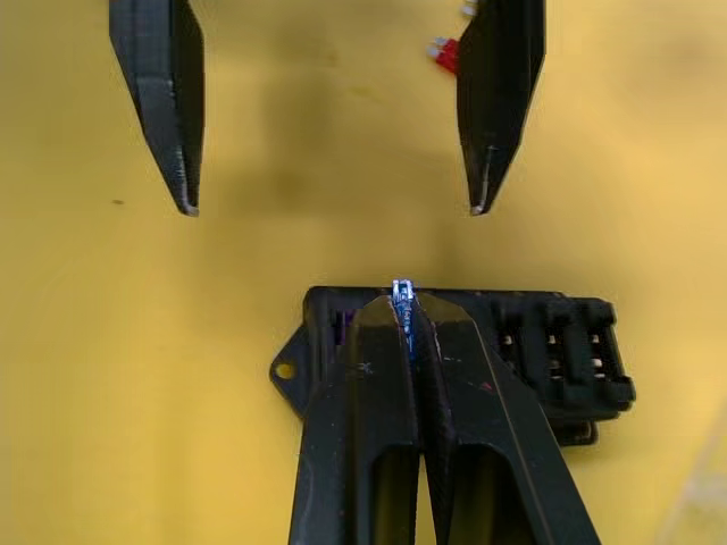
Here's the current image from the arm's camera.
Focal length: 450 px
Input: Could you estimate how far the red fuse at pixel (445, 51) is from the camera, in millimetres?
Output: 195
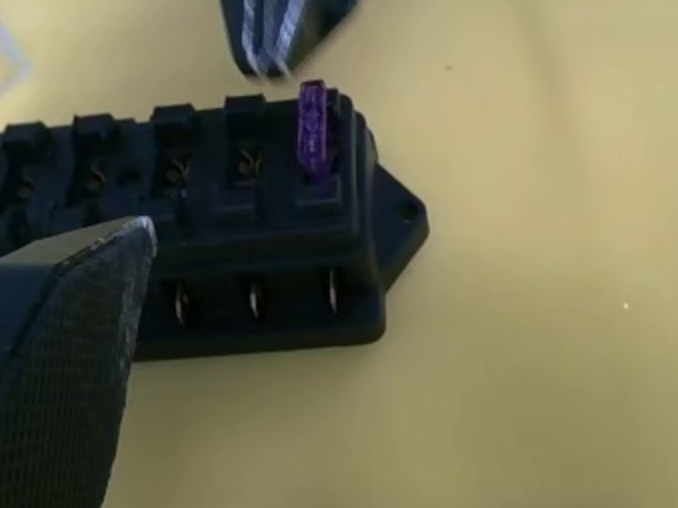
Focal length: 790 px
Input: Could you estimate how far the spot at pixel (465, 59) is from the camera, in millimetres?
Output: 196
